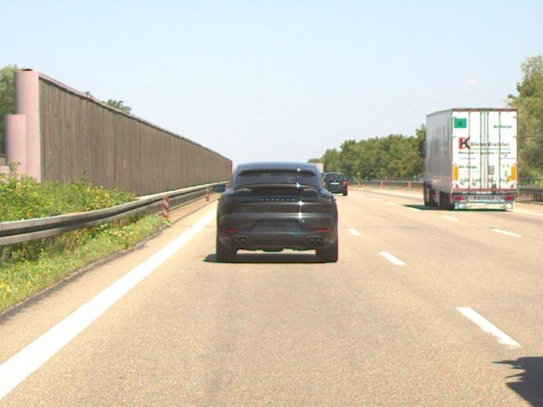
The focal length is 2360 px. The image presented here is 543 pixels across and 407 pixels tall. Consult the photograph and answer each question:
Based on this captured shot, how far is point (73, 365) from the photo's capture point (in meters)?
18.1

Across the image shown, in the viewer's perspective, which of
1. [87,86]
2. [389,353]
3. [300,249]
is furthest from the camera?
[87,86]

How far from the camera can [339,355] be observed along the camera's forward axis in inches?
757

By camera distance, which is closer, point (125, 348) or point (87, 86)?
point (125, 348)

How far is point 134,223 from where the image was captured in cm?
4920

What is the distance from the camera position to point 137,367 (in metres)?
17.9

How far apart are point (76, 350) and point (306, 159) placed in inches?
721

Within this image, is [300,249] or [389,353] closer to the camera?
[389,353]

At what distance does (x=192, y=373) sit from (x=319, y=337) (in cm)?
367

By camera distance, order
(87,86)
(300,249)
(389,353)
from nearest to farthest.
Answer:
(389,353) < (300,249) < (87,86)

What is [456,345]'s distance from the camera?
20.5 m

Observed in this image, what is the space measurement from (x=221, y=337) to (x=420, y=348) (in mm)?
1893

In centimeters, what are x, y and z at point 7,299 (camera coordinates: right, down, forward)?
(-282, 102, 2519)

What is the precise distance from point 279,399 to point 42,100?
108ft

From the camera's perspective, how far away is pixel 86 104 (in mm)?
55882

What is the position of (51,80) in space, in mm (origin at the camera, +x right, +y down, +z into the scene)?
(-4477, -2501, 47955)

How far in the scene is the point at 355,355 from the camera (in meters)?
19.3

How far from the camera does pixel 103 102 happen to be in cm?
6034

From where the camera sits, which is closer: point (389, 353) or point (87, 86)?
point (389, 353)

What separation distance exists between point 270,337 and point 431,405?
5.71 metres

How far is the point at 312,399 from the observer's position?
616 inches

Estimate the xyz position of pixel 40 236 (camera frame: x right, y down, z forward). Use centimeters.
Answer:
(-318, 45, 3259)

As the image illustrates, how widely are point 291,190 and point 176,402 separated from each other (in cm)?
2085
